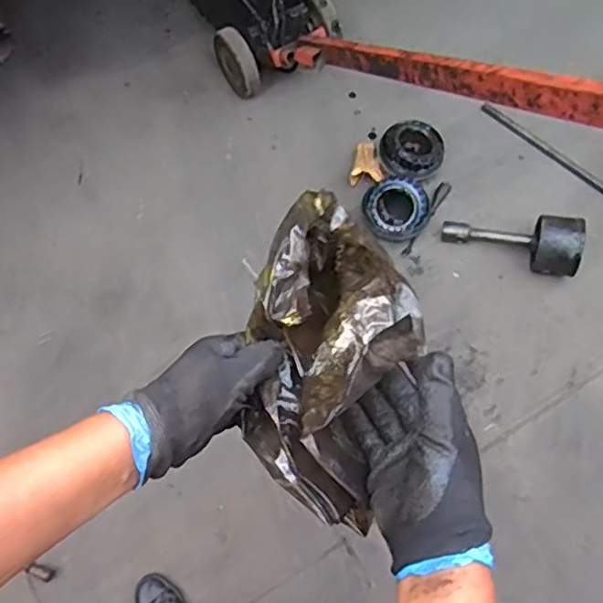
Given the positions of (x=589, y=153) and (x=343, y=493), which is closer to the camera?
(x=343, y=493)

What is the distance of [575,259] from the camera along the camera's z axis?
1.41 metres

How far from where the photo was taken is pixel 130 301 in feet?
5.16

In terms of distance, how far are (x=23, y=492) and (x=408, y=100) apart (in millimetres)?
1506

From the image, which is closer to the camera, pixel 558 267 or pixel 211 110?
pixel 558 267

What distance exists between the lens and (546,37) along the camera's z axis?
188.2 cm

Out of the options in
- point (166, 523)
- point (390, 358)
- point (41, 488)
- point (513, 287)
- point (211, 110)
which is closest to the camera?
point (41, 488)

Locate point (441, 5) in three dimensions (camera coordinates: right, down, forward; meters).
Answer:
(0.425, -0.898, 1.936)

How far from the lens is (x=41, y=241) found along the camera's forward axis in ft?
5.20

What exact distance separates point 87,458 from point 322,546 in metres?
1.00

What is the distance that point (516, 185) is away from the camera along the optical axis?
1.62 meters

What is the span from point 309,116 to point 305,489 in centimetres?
134.2

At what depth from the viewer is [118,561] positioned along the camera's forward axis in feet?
4.30

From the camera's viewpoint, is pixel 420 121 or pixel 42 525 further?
pixel 420 121

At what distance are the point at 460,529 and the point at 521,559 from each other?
1059 mm

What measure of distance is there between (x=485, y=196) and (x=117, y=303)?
956mm

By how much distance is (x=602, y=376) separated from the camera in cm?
142.5

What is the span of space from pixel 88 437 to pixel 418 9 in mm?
1872

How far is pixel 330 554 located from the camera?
1303 mm

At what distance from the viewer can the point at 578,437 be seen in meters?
1.39

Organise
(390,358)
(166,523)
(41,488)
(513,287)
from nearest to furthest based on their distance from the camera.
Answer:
(41,488)
(390,358)
(166,523)
(513,287)

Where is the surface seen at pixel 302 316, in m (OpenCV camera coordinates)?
(0.001, 0.011, 0.476)

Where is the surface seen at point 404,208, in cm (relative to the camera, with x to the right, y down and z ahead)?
(24.5, -22.1, 152.4)
